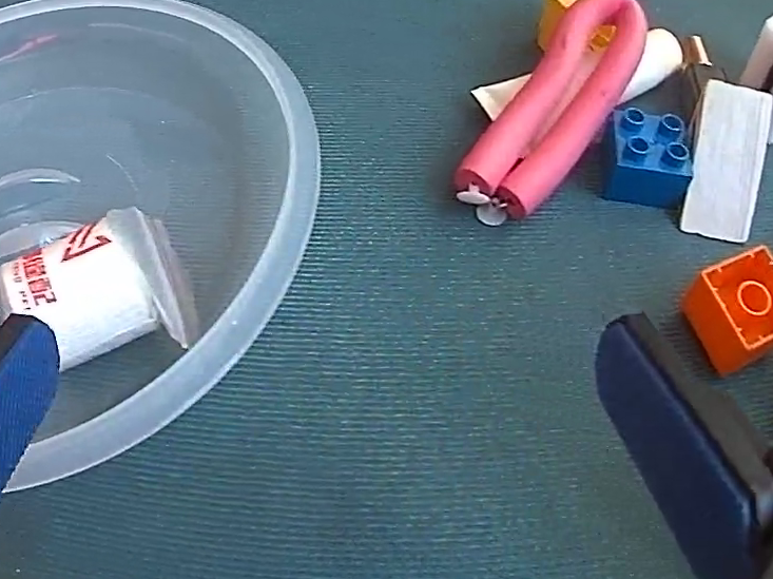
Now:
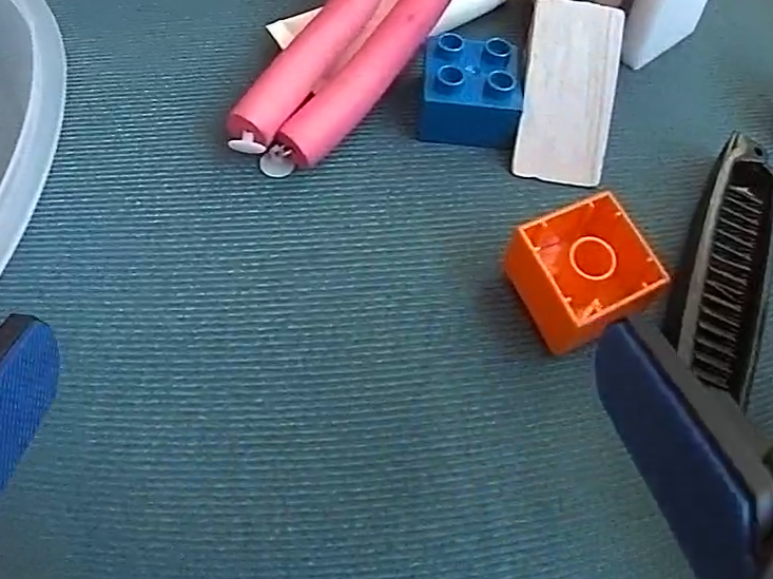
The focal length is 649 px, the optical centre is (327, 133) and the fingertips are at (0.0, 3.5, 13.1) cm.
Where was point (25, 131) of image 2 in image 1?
[291, 175]
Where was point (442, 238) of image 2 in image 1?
[630, 280]
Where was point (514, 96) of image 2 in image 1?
[686, 164]
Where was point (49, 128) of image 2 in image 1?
[309, 173]
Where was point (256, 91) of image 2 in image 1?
[479, 150]
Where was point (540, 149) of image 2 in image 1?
[704, 210]
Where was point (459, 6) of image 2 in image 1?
[634, 84]
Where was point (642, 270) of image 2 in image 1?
out of view
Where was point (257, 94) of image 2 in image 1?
[480, 153]
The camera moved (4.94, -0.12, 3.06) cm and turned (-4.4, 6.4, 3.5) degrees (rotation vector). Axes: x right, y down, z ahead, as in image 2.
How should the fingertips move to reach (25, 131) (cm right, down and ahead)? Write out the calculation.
In image 1: (291, 175)
Lens distortion: too large to triangulate
Estimated depth ≈ 16.4 cm
Right of the camera ≈ -8.2 cm
Down from the camera ≈ -0.1 cm
From the fingertips = (right, down, depth) − fingertips = (-8.2, -0.1, 16.4) − (0.0, 3.5, 13.1) = (-8.2, -3.6, 3.3) cm
If I closed now, would that point be between the fingertips? no
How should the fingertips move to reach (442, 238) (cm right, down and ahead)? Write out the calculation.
In image 1: (630, 280)
Lens distortion: too large to triangulate
Estimated depth ≈ 18.3 cm
Right of the camera = (x − centre x) × depth / focal length = (442 − 327) × 18.3 / 649 = 3.2 cm
Down from the camera = (y − centre y) × depth / focal length = (238 − 133) × 18.3 / 649 = 3.0 cm
From the fingertips = (right, down, depth) − fingertips = (3.2, 3.0, 18.3) − (0.0, 3.5, 13.1) = (3.2, -0.5, 5.2) cm
If I closed now, would that point be between the fingertips? no
